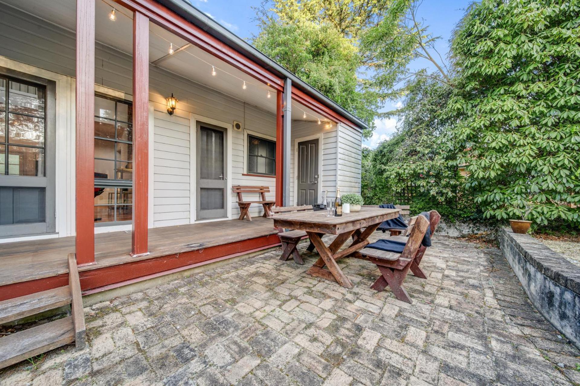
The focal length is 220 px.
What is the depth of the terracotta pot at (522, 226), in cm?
350.2
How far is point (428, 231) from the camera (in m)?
2.28
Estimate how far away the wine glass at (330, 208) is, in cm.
266.2
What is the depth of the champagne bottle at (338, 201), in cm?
255.9
